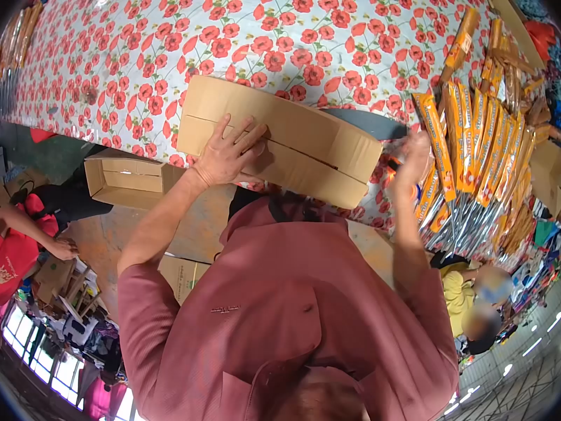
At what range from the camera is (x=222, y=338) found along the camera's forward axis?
7.84 inches

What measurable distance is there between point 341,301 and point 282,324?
0.076 m

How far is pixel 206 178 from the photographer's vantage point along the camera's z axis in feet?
1.338

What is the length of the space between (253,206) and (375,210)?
0.372m

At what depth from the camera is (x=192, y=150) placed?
401 millimetres

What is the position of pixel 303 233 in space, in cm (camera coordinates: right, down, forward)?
(3.5, 3.5, 32.8)

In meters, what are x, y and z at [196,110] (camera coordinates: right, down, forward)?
(-0.160, -0.189, 0.356)

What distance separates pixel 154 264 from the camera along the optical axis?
30.0 centimetres

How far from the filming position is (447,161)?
0.456 metres

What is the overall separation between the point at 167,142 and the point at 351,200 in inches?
19.17

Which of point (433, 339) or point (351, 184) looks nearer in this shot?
point (433, 339)

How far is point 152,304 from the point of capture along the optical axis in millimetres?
223

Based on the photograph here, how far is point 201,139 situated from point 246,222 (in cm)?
20.9

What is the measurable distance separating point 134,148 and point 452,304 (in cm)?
151.3

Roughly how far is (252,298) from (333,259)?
0.396 feet

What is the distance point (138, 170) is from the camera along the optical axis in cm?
76.3

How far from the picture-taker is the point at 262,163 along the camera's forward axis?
1.400 feet

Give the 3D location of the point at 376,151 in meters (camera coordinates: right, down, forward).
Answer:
(0.205, -0.126, 0.417)

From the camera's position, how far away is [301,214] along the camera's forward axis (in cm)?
48.5
